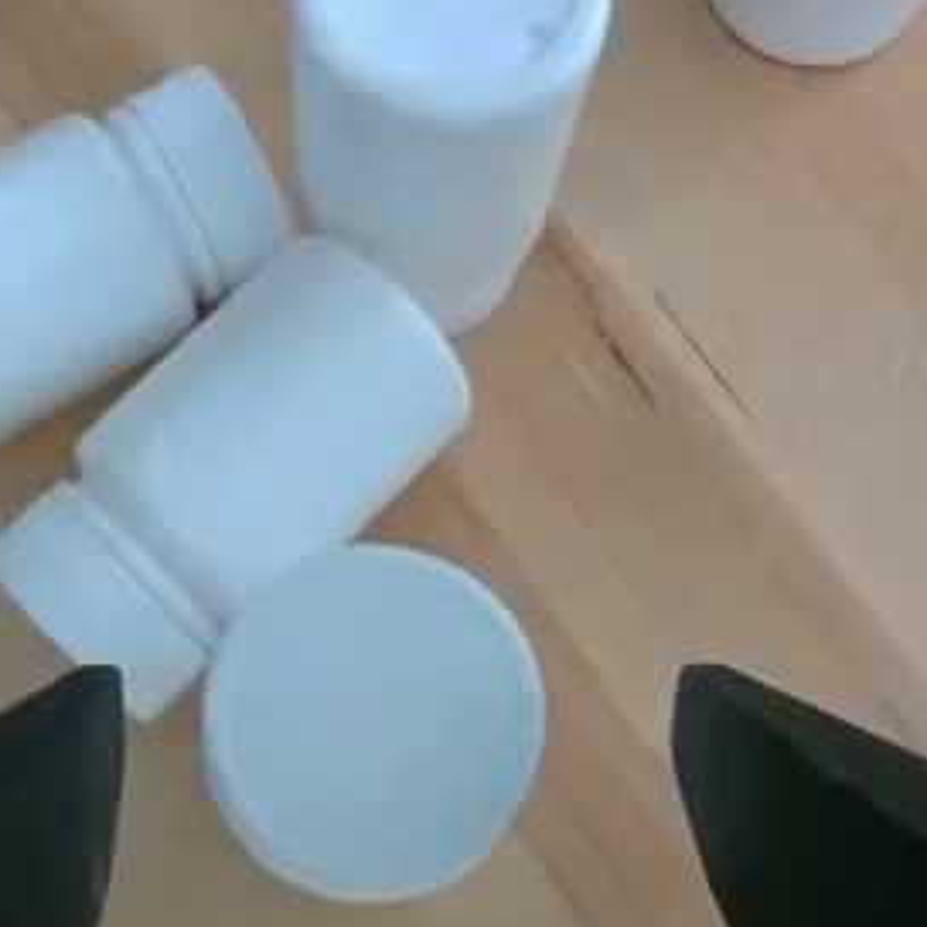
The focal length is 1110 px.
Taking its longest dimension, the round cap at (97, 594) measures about 3 centimeters.
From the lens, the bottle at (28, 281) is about 17 centimeters away.
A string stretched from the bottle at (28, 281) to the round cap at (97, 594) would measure 5 centimeters.
